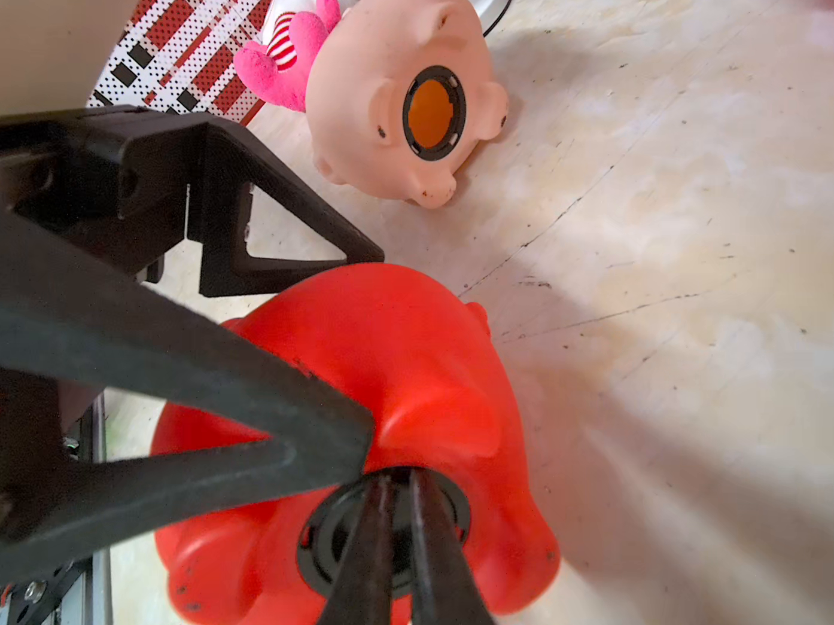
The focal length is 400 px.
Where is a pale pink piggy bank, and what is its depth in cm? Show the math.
Pixel: (406, 99)
Opposite edges: (320, 51), (495, 136)
Size in pixels = √((495 - 320)² + (136 - 51)²) = 195 px
Real size ≈ 10.7 cm
Distance = focal length × real size / size in pixels = 400 × 10.7 / 195 = 21.9 cm
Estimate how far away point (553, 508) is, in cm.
14.4
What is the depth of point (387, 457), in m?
0.087
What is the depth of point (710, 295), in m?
0.149
